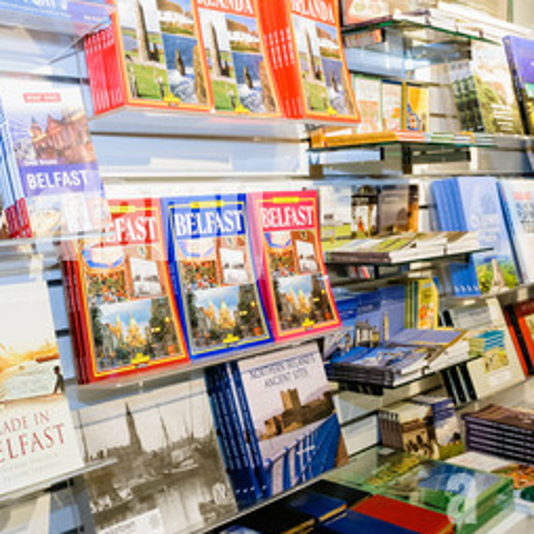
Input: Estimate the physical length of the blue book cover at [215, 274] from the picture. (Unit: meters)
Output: ~0.22 m
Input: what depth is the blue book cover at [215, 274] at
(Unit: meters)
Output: ~1.33 m
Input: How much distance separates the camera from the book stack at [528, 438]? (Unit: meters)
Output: ~1.76 m
